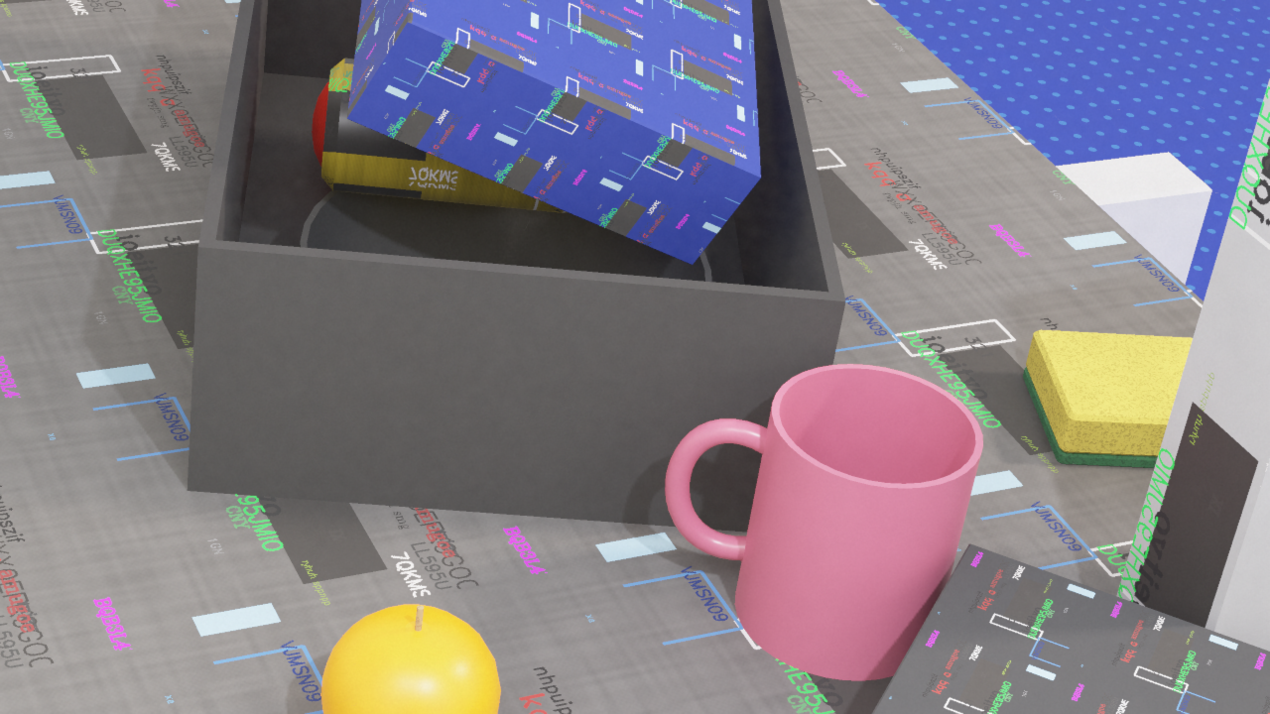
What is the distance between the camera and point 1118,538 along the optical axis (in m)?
1.149

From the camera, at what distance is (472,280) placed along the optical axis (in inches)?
40.93

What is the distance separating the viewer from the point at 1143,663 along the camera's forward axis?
0.982 m

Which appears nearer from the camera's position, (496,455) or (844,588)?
(844,588)

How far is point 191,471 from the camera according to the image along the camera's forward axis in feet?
3.559

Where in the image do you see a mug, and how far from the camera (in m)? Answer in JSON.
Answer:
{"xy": [837, 533], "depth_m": 1.005}

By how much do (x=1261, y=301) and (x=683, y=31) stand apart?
30.9 cm

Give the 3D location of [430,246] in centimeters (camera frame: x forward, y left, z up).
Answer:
(123.9, 9.8, 5.3)

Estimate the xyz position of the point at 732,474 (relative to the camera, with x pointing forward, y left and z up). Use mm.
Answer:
(1100, -41, -50)

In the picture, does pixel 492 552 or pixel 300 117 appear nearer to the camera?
pixel 492 552

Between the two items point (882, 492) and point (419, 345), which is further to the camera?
point (419, 345)

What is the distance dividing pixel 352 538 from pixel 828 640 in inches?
7.97

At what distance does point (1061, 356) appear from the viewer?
1.218 m

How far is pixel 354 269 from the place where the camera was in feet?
3.392

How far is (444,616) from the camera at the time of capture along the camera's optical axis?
95.2cm

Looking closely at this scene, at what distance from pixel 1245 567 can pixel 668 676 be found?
228 mm

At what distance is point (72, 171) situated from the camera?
129.4 centimetres

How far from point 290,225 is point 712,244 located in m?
0.211
